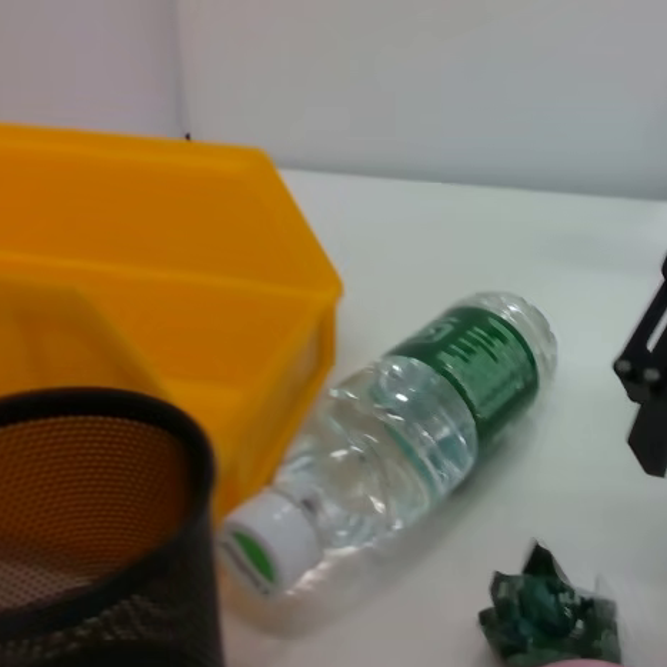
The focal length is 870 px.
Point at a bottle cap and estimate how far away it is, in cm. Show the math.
Position in the image: (267, 546)
Endpoints: (232, 576), (303, 513)
Span in pixels = √((303 − 232)² + (576 − 513)²) = 95 px
True span ≈ 3.1 cm
Distance = focal length × true span ÷ span in pixels = 870 × 3.1 ÷ 95 = 28.4 cm
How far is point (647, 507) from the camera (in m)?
0.358
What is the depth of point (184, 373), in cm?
41.4
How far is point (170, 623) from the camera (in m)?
0.202
